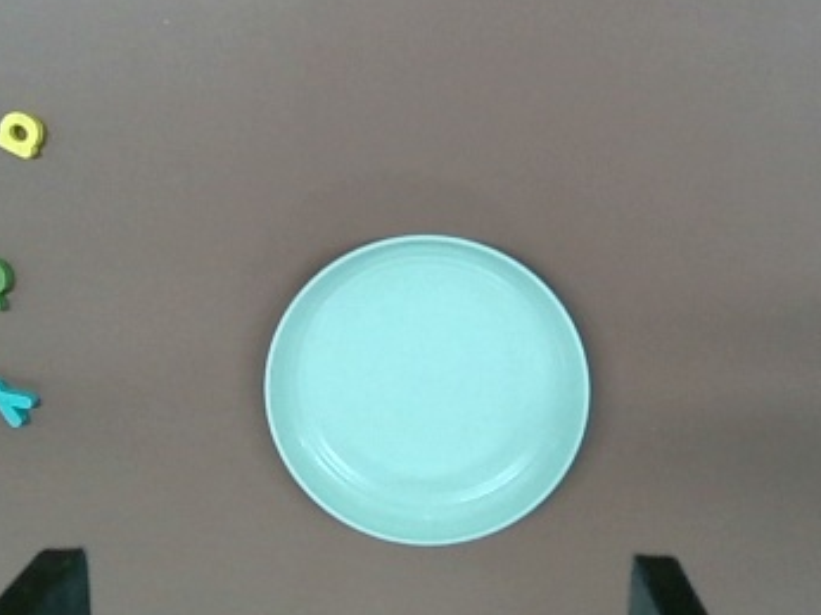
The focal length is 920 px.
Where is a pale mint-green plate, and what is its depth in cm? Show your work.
Location: (425, 378)
Edges: (266, 390), (589, 390)
Size in pixels = 589 - 266 = 323 px
Physical size ~ 19.9 cm
Distance from the camera = focal length * physical size / size in pixels = 920 * 19.9 / 323 = 56.7 cm
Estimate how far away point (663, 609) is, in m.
0.13
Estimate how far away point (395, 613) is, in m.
0.62
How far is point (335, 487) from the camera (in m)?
0.58
